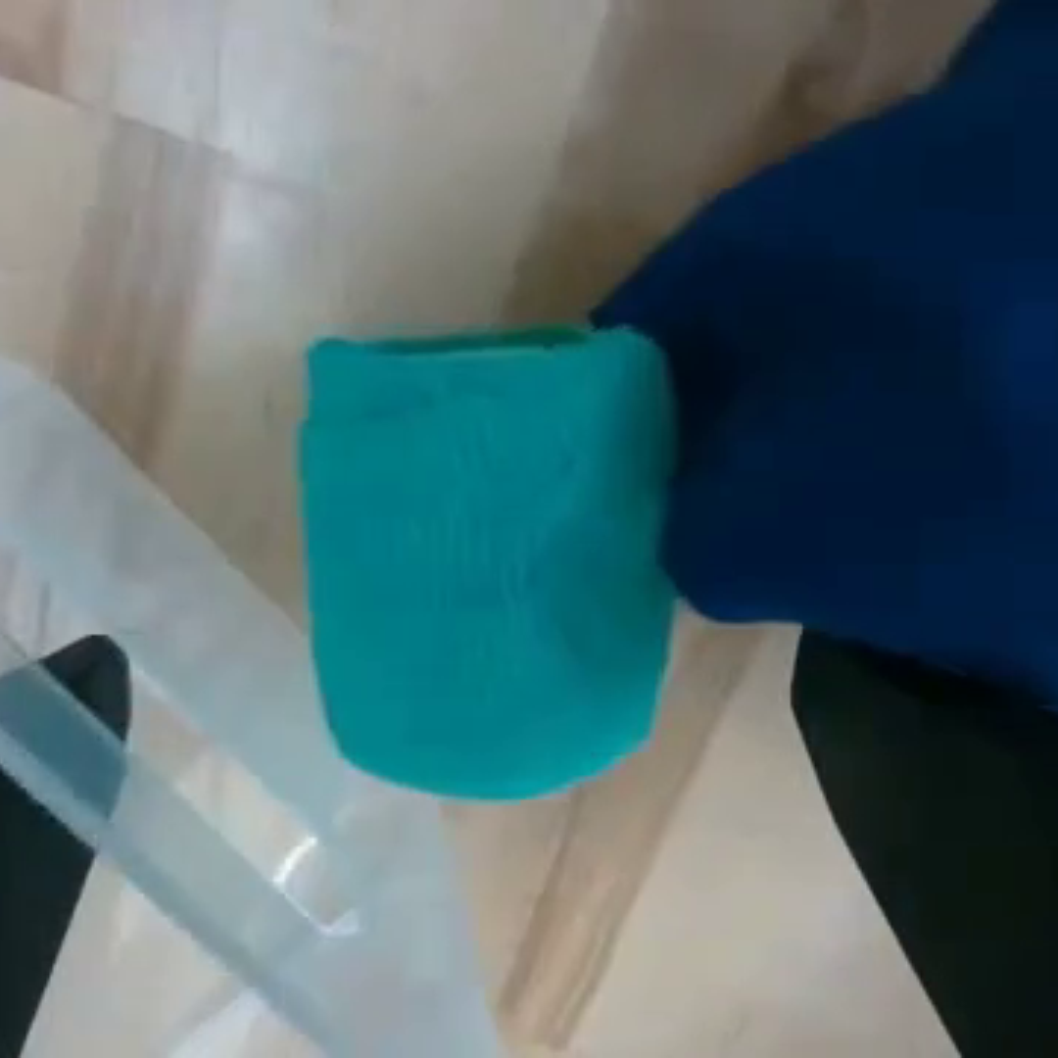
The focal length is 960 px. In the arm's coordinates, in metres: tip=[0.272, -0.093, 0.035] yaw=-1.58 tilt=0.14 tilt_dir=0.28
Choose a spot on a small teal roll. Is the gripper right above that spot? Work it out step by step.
Small teal roll: pixel (489, 559)
Going straight down, the gripper lands at: (491, 686)
Gap right in the picture ≈ -0.001 m
Gap up in the picture ≈ 0.016 m
Picture right, in the arm's axes = (cos(yaw), sin(yaw)) = (cos(-1.58), sin(-1.58)) = (-0.009, -1.000)
Picture up, in the arm's axes = (-sin(yaw), cos(yaw)) = (1.000, -0.009)
Move = gap right × picture right + gap up × picture up = -0.001 × (-0.009, -1.000) + 0.016 × (1.000, -0.009) = (0.016, 0.001) m
Target = tip + move = (0.272, -0.093) + (0.016, 0.001) = (0.288, -0.092) m
Length of the move = √(0.016² + 0.001²) = 0.016 m
Lined up (within 0.02 m)? 0.016 < 0.02, so yes
